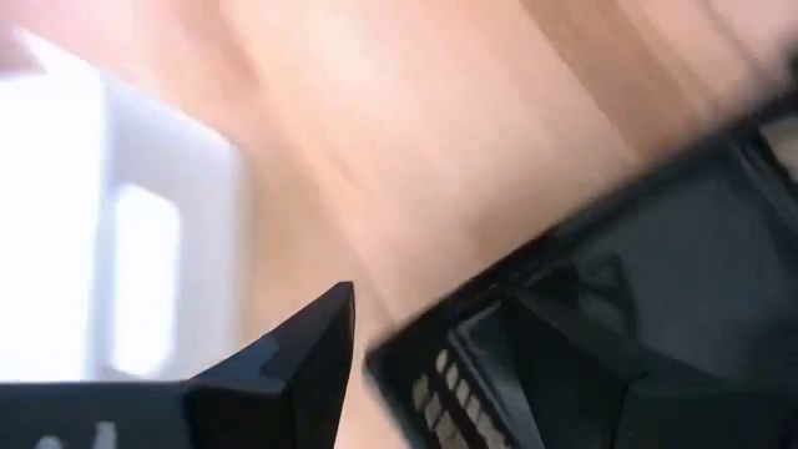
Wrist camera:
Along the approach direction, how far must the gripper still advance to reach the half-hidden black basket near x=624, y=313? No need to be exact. 3 cm
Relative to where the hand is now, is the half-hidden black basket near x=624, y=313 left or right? right
